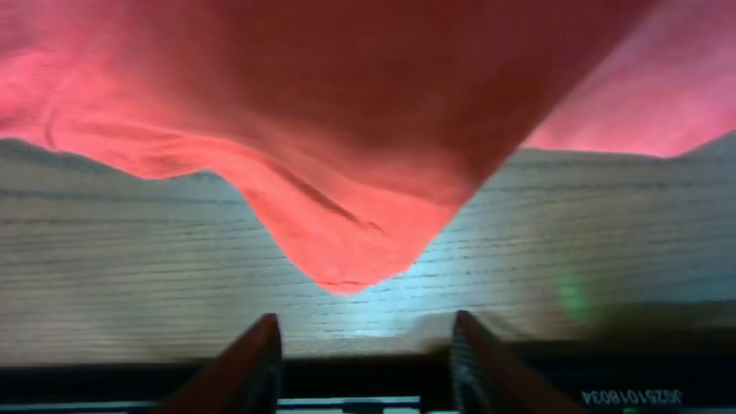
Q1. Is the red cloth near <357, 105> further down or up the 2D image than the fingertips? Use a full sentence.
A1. The red cloth near <357, 105> is further up in the 2D image.

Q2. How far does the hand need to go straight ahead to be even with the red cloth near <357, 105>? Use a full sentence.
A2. The forward distance from the fingertips along the approach axis to the red cloth near <357, 105> is 0.044 m.

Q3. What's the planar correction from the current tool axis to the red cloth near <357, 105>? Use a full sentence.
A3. In the gripper frame, pointing the fingers straight at the red cloth near <357, 105> calls for a shift of 0.002 m left and 0.052 m up.

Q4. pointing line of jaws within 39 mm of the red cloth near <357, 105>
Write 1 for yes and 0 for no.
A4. 0

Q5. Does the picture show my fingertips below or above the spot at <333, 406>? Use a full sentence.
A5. In the picture, the fingertips are above the spot at <333, 406>.

